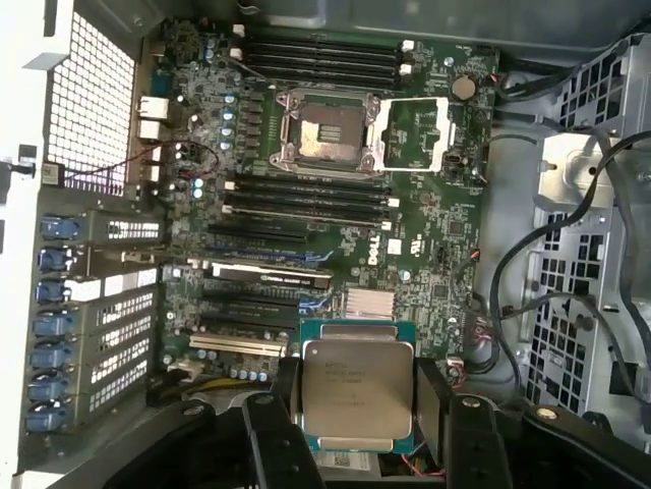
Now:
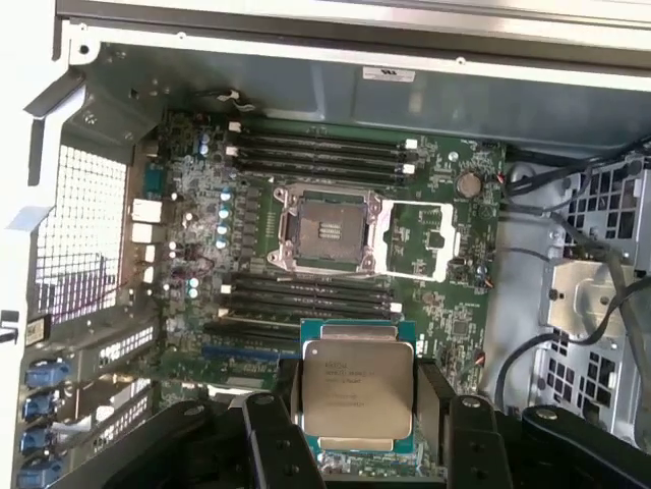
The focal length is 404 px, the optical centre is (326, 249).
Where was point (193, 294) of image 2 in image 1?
[198, 195]
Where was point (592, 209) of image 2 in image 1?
[582, 104]
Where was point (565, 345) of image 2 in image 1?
[557, 240]
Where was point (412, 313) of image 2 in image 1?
[409, 213]
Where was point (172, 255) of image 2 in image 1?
[178, 156]
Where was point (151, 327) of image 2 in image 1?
[157, 224]
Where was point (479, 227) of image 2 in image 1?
[474, 130]
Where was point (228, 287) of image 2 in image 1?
[232, 184]
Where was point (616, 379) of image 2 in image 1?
[604, 250]
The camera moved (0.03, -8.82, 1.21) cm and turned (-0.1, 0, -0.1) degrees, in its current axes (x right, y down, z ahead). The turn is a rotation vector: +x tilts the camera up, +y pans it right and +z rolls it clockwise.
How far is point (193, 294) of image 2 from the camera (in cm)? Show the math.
In image 1: (198, 195)
Lens distortion: small
With the camera's turn undone = (198, 195) rotated by (0.1, 0, 0.1) degrees = (198, 194)
Disparity in y = 194 - 294 = -100 px
Pixels from centre = 194 - 249 = -55 px
Depth = (focal length * move down - pixels from centre * move ahead) / disparity = (404 * (-8.82) - (-55) * 1.21) / (-100) = (-3563.28 - (-66.55)) / (-100) = -3496.73 / (-100) = 35.0 cm
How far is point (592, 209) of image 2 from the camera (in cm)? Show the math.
In image 1: (582, 104)
Lens distortion: small
With the camera's turn undone = (582, 104) rotated by (0.1, 0, 0.1) degrees = (582, 104)
Disparity in y = 104 - 209 = -105 px
Pixels from centre = 104 - 249 = -145 px
Depth = (focal length * move down - pixels from centre * move ahead) / disparity = (404 * (-8.82) - (-145) * 1.21) / (-105) = (-3563.28 - (-175.45)) / (-105) = -3387.83 / (-105) = 32.3 cm
